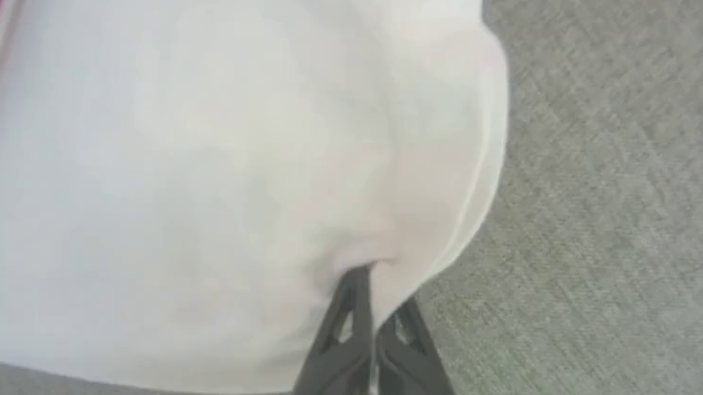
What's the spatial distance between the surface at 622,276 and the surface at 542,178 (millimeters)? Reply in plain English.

Straight-line distance, the surface at 622,276 to the surface at 542,178: 27 millimeters.

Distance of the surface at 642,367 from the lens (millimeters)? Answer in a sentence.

Seen from the camera, the surface at 642,367 lies at a depth of 95 millimeters.

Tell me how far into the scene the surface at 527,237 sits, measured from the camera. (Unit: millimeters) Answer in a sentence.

The depth of the surface at 527,237 is 95 millimeters.

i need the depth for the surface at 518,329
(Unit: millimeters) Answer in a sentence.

Measured from the camera, the surface at 518,329 is 95 millimeters away.

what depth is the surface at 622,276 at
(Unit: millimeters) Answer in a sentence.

Relative to the camera, the surface at 622,276 sits at a depth of 95 millimeters.

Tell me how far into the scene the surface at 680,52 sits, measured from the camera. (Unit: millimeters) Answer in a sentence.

The surface at 680,52 has a depth from the camera of 92 millimeters.

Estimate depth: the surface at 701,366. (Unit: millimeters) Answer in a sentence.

The camera sees the surface at 701,366 at a depth of 95 millimeters.

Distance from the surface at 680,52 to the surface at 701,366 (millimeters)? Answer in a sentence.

The distance of the surface at 701,366 from the surface at 680,52 is about 66 millimeters.

